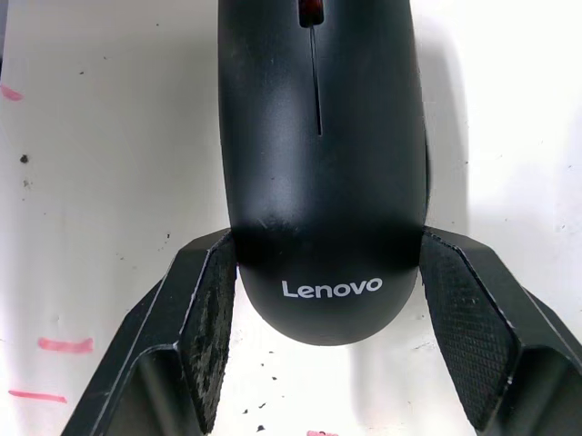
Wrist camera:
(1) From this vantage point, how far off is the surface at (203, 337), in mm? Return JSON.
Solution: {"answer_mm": 68}
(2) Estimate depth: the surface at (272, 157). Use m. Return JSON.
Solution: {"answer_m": 0.093}
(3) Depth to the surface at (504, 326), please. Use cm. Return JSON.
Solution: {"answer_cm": 6.0}
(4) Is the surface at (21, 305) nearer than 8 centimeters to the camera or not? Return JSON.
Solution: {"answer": false}
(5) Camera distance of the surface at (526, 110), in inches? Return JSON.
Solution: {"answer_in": 5.0}
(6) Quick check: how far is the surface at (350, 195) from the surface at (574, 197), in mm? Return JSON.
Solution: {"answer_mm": 94}
